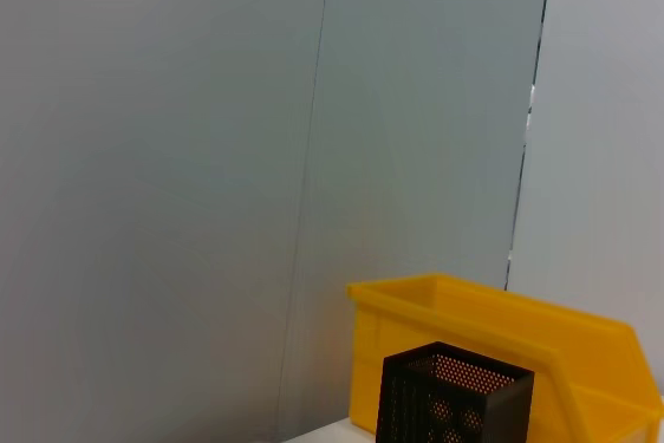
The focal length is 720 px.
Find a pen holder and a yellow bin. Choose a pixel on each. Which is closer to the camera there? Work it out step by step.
Pen holder: pixel (451, 396), depth ≈ 42.8 cm
Yellow bin: pixel (570, 341), depth ≈ 60.4 cm
Comparison: 42.8 < 60.4
Closer: pen holder
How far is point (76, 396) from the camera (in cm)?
48.9
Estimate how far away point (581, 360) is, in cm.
59.6
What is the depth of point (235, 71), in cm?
54.9
